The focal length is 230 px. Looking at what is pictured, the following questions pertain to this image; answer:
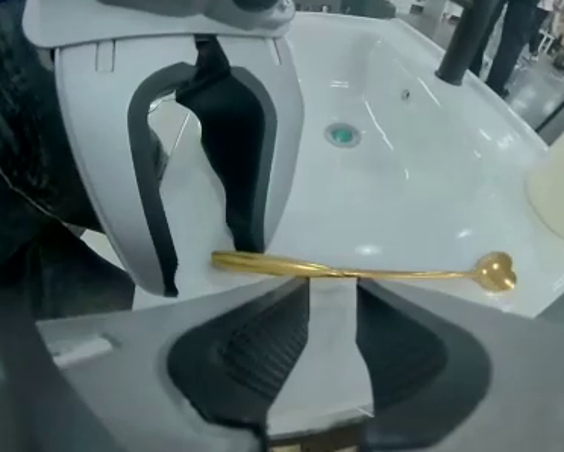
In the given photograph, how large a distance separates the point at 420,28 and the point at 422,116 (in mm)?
2991

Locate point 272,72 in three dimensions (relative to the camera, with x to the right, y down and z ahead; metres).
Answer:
(-0.009, -0.081, 0.105)

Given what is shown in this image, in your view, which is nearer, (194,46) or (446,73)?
(194,46)

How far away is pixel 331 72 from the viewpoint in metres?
0.349

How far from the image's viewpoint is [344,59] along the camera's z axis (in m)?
0.341

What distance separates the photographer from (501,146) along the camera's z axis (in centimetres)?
17.2

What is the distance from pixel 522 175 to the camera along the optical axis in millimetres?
150

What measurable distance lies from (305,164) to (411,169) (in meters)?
0.149

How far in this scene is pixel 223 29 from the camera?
87 millimetres

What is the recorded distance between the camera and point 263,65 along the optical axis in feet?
0.336

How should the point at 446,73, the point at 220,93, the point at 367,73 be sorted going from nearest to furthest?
1. the point at 220,93
2. the point at 446,73
3. the point at 367,73

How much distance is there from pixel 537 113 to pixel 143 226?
2322mm

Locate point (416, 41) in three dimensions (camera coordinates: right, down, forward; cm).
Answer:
(25.5, -35.7, 29.9)

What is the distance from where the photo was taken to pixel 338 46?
0.335 m

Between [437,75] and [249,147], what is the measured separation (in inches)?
12.49

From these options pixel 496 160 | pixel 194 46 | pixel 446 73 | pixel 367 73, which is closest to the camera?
pixel 194 46

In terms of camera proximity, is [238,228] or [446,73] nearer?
[238,228]

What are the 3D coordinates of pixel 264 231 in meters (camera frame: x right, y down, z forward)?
(-0.010, 0.003, 0.140)

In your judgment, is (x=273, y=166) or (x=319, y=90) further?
(x=319, y=90)

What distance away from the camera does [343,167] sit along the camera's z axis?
30.7 centimetres

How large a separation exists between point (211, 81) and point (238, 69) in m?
0.019

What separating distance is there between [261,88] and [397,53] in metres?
0.354

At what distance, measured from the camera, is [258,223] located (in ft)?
0.451
